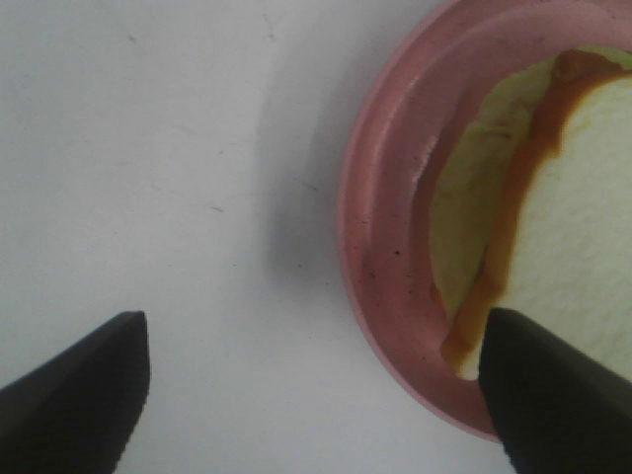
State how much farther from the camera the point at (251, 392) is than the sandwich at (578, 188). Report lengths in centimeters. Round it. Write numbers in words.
Five centimetres
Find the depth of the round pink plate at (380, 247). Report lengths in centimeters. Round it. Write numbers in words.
Twenty-three centimetres
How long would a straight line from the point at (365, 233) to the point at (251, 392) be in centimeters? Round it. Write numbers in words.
Nine centimetres
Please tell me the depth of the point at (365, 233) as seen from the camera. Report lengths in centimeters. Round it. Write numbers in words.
Twenty-three centimetres
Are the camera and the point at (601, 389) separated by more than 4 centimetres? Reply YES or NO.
YES
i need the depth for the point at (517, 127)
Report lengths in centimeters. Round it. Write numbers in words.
Twenty centimetres
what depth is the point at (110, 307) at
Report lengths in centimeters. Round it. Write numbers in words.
Twenty-three centimetres
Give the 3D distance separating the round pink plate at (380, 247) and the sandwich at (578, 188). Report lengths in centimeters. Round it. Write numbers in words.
Nine centimetres
